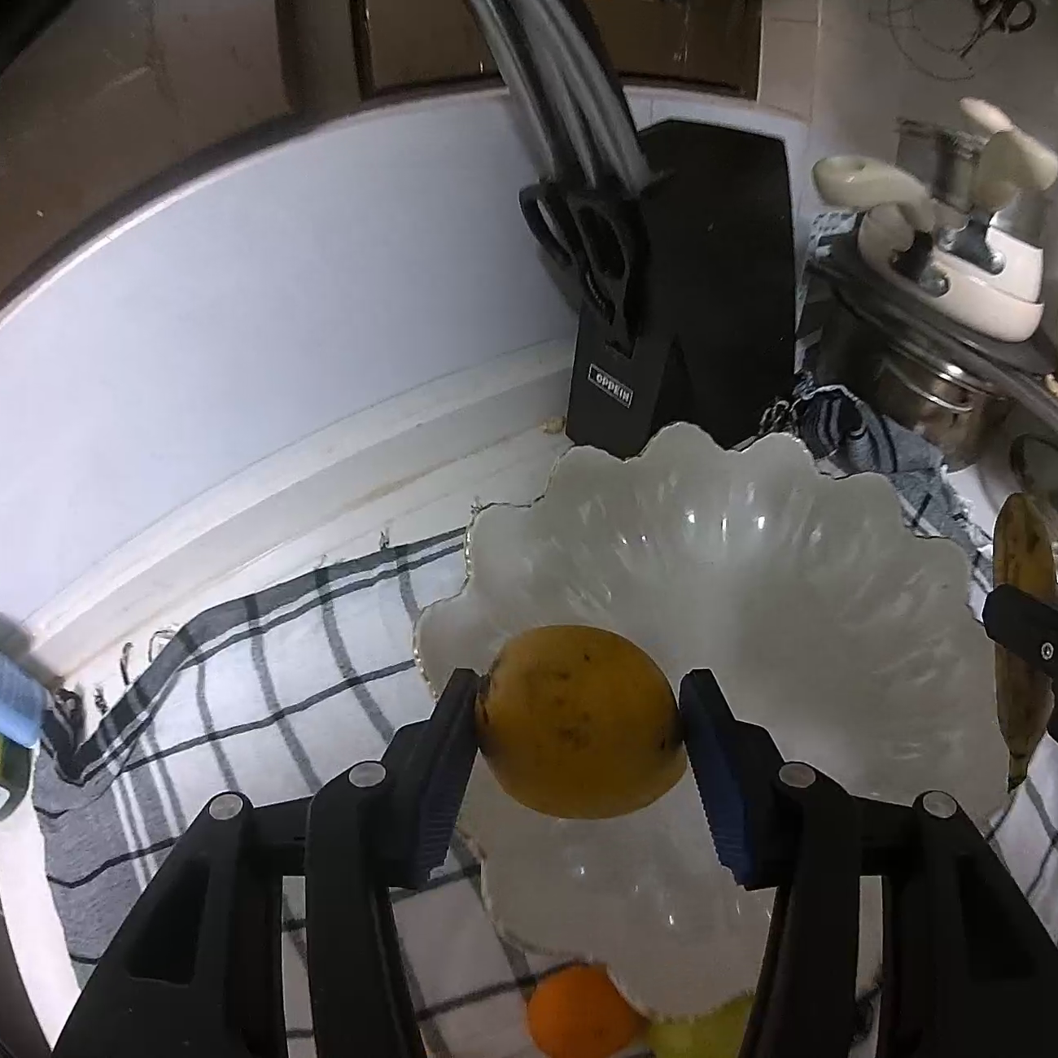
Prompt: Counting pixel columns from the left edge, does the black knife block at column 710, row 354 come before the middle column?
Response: no

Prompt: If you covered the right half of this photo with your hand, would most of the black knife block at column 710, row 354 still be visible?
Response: no

